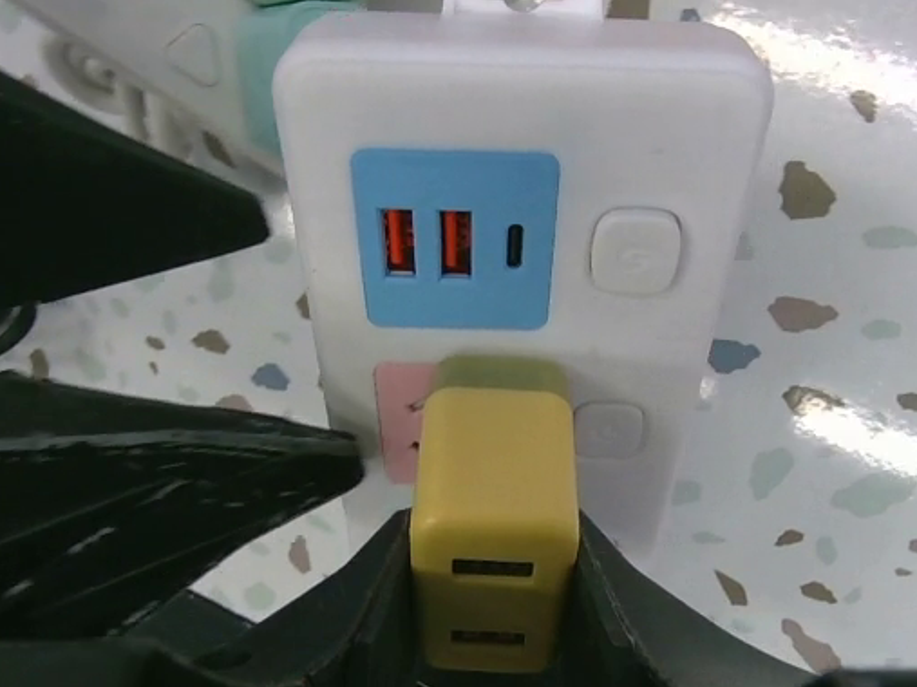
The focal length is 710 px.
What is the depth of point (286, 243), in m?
0.28
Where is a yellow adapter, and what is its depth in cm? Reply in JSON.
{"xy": [496, 494], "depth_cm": 11.4}
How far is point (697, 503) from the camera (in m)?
0.27
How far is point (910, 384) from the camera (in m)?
0.23
